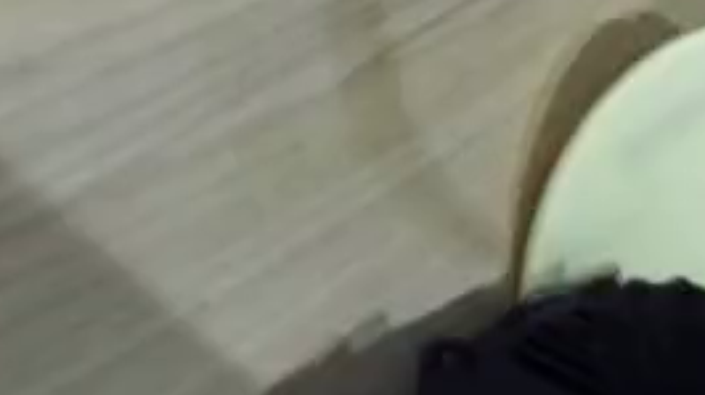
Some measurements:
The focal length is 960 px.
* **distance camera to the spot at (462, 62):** 6.9 in
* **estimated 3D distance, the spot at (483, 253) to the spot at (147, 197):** 3.1 in
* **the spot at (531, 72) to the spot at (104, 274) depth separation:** 2.7 in
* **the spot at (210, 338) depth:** 5.4 in
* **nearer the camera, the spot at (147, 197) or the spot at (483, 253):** the spot at (147, 197)
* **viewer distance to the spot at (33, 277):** 4.6 in
